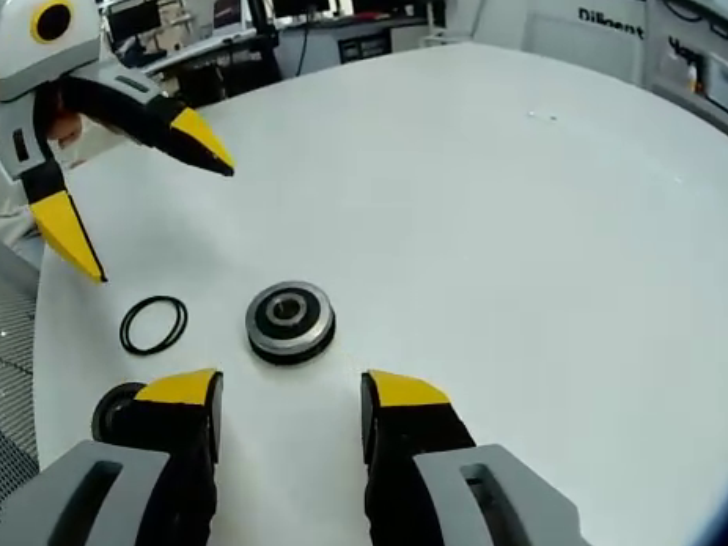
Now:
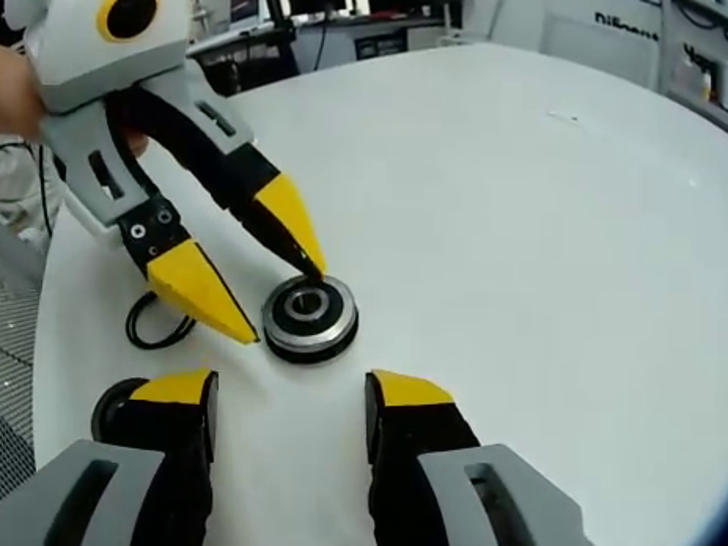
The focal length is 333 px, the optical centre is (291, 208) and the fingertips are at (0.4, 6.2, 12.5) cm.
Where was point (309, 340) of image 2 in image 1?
[290, 343]
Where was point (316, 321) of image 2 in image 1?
[296, 325]
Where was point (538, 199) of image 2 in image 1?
[516, 200]
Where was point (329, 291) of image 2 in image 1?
[307, 297]
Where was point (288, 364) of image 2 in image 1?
[272, 366]
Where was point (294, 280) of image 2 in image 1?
[274, 288]
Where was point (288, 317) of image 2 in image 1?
[269, 322]
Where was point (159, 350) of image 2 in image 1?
[151, 356]
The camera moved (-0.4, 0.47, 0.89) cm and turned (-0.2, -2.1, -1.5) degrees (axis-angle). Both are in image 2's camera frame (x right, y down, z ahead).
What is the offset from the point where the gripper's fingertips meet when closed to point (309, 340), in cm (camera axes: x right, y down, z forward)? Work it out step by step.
Match in image 1: (290, 343)
Lens distortion: too large to triangulate
Depth ~ 12.8 cm
Right of the camera ~ 0.7 cm
Down from the camera ~ 5.4 cm
Offset = (right, down, depth) - fingertips = (0.7, 5.4, 12.8) - (0.4, 6.2, 12.5) = (0.3, -0.8, 0.3) cm
Would closing now pinch that exact spot? yes
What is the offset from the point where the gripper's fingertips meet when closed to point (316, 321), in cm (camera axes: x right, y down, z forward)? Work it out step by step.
Match in image 1: (296, 325)
Lens distortion: too large to triangulate
Depth ~ 13.3 cm
Right of the camera ~ 1.1 cm
Down from the camera ~ 4.7 cm
Offset = (right, down, depth) - fingertips = (1.1, 4.7, 13.3) - (0.4, 6.2, 12.5) = (0.7, -1.5, 0.8) cm
Would closing now pinch that exact spot? maybe
